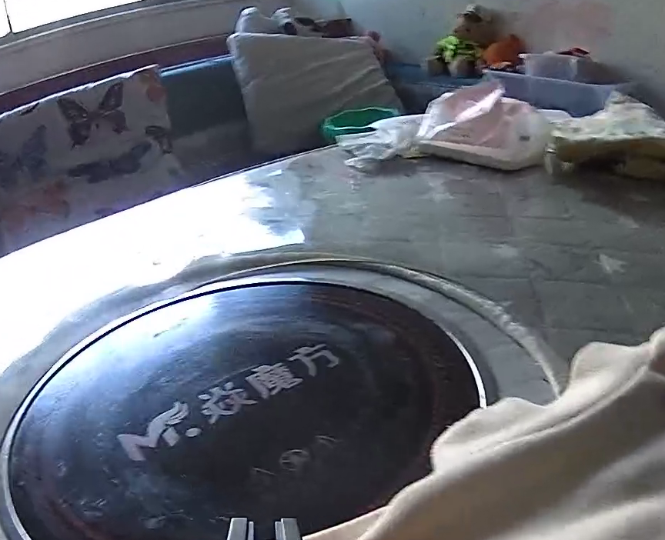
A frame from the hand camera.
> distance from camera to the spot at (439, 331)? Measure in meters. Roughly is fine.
The camera is 0.30 meters from the spot at (439, 331).
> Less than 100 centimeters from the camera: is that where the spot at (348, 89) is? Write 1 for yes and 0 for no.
0
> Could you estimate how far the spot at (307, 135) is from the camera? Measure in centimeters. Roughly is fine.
195 centimeters.
